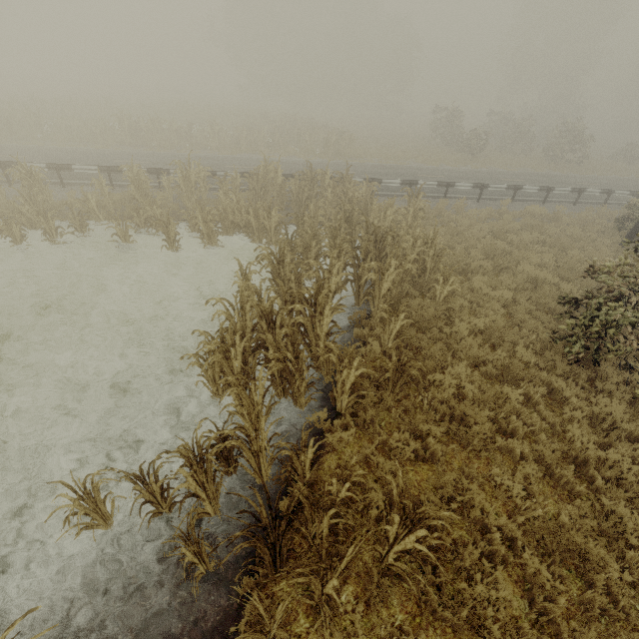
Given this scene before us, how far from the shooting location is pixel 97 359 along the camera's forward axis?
287 inches

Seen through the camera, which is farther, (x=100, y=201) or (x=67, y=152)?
(x=67, y=152)

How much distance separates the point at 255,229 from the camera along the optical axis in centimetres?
1143

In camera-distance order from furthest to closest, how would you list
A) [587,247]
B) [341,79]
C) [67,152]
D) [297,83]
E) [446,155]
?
[341,79] → [297,83] → [446,155] → [67,152] → [587,247]

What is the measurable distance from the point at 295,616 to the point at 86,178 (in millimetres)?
18317

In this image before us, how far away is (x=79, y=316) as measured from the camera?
28.0 ft

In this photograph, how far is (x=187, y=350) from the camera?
24.7 feet

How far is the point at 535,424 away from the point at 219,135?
25.9 meters

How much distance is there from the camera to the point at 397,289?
8859 millimetres

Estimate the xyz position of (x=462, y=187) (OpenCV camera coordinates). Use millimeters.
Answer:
(7616, -7033, 16984)

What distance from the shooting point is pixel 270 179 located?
1394 cm

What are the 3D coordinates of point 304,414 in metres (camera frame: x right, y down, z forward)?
(-0.29, 1.79, 5.99)

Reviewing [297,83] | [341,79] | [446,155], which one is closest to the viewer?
[446,155]

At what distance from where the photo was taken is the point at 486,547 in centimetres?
416

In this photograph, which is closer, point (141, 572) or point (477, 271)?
point (141, 572)

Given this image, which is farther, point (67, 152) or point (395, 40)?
point (395, 40)

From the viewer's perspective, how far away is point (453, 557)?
14.0 ft

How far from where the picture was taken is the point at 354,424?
5.77 m

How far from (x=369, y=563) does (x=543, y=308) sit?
850 cm
